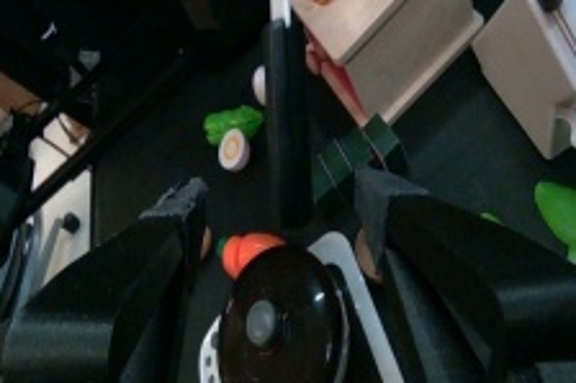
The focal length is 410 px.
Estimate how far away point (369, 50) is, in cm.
38.1
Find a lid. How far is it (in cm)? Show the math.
Position in the image: (281, 327)
Edge pixels: (219, 341), (343, 341)
Apparent span = 343 − 219 = 124 px
Actual span ≈ 10.3 cm
Distance from the camera = focal length × actual span ÷ apparent span = 410 × 10.3 ÷ 124 = 34.1 cm
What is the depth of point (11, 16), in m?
0.702
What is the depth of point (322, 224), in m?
0.431
